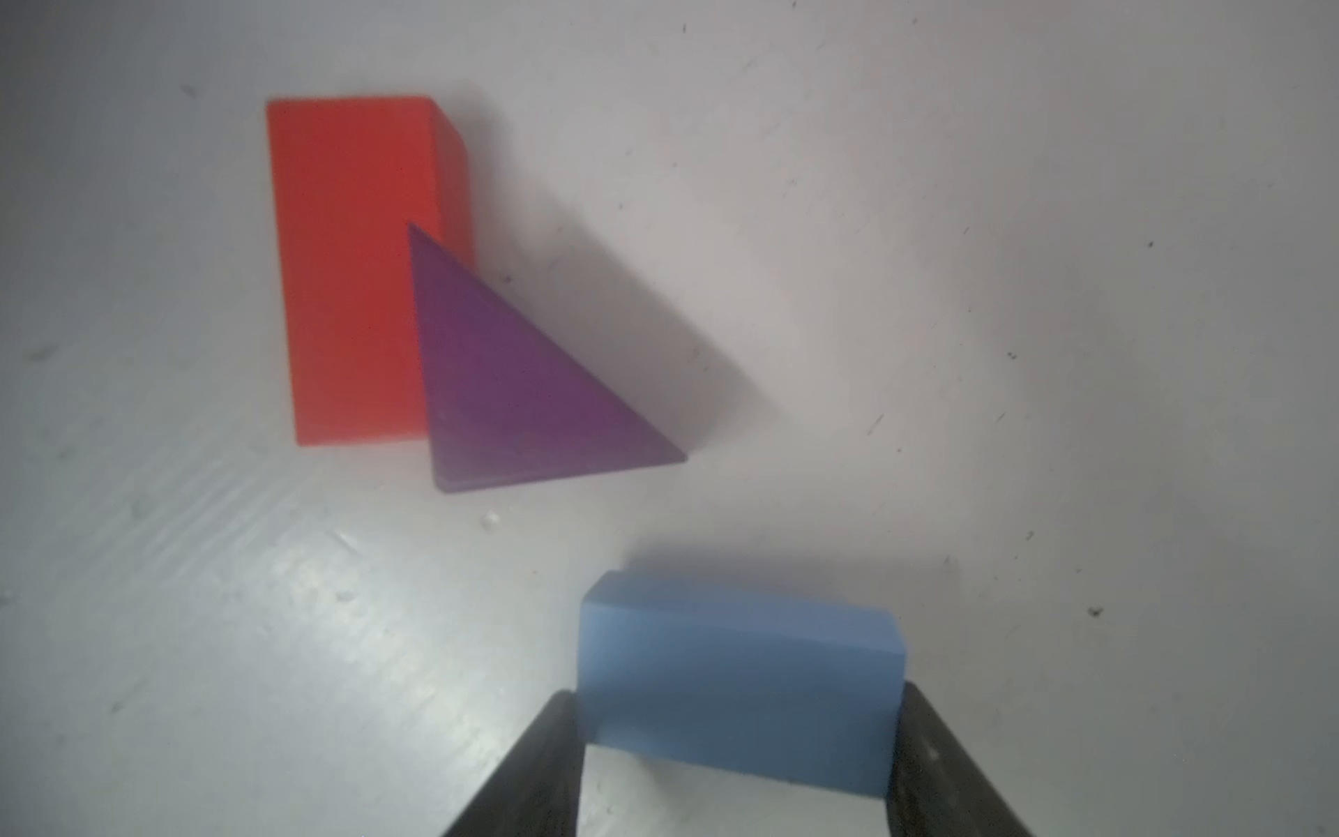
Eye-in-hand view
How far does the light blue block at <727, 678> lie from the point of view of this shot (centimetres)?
Maybe 8.4 centimetres.

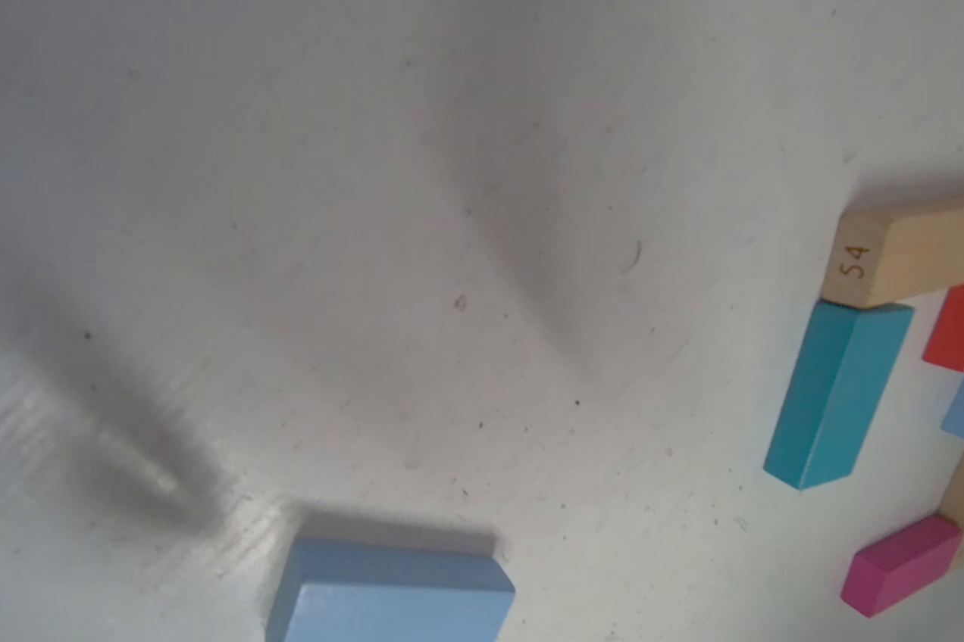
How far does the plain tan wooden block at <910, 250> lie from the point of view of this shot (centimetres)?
Maybe 15.6 centimetres.

